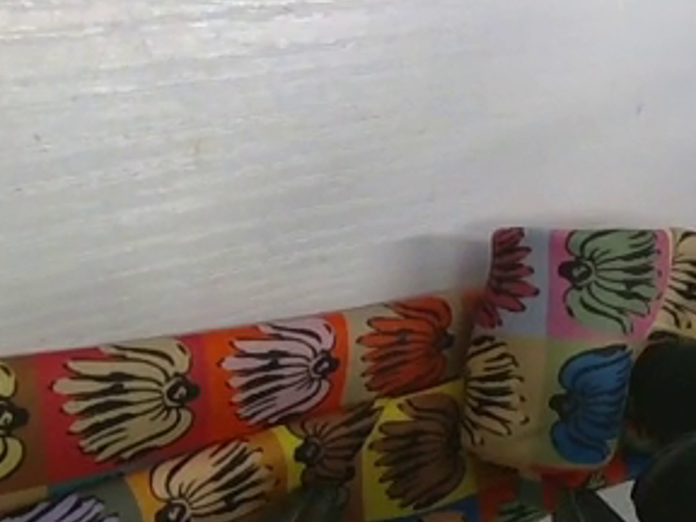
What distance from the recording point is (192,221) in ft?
0.464

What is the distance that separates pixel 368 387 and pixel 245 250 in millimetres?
30

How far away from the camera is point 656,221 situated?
18.9 centimetres

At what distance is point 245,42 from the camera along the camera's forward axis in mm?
143

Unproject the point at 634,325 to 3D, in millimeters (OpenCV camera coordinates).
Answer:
(46, 10, 147)

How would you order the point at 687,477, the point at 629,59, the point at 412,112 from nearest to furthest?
the point at 687,477, the point at 412,112, the point at 629,59

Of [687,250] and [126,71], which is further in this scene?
[687,250]

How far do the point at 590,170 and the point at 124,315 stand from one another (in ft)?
0.297

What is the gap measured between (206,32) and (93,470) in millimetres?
63

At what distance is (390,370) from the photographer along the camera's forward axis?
0.154 m

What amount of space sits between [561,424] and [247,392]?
0.049 m

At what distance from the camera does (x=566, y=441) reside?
0.479 feet

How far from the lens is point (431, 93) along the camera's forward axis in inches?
6.27

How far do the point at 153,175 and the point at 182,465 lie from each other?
0.134 ft

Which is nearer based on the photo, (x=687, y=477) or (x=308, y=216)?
(x=687, y=477)

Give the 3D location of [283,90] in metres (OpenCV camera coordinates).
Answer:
(-0.009, -0.025, 0.146)

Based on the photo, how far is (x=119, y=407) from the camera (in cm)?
13.4

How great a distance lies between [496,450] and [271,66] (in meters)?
0.068

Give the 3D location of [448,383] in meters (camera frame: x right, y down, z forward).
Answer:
(0.017, 0.021, 0.160)

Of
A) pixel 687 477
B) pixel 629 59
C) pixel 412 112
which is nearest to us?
pixel 687 477

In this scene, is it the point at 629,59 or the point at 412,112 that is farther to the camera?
the point at 629,59

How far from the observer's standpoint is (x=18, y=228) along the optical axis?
13.0 centimetres

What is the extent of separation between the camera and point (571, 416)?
0.477ft
